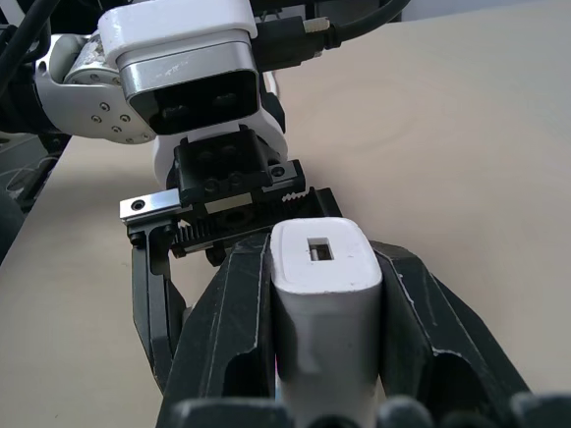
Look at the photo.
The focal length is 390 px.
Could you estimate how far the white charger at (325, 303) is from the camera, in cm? 7.1 cm.
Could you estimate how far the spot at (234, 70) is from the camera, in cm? 11.1 cm.
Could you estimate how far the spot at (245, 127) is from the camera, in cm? 16.3 cm.
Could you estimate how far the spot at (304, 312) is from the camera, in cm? 7.2 cm.
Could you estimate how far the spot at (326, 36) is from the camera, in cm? 13.5 cm.
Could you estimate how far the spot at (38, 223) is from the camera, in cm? 28.8 cm.
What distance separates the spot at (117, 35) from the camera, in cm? 10.7 cm.
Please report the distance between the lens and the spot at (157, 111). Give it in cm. 12.5 cm.
